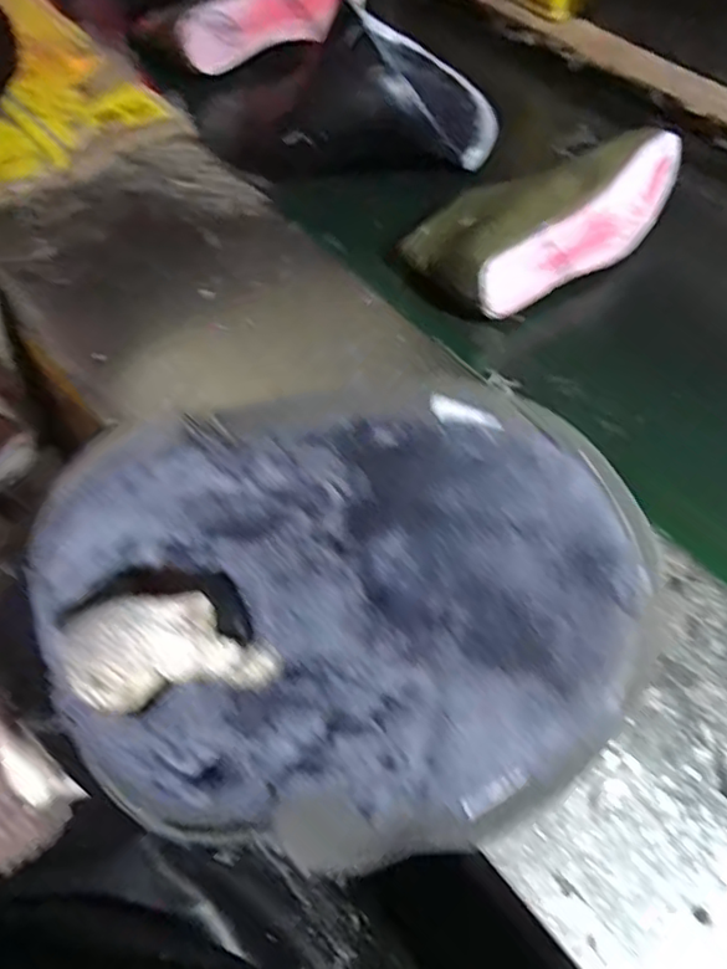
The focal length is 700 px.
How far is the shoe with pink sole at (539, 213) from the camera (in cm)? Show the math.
Endpoints: (415, 273), (681, 138)
True size ≈ 25.9 cm
Apparent size = √((681 - 415)² + (273 - 138)²) = 298 px
Distance = focal length · true size / apparent size = 700 · 25.9 / 298 = 60.8 cm
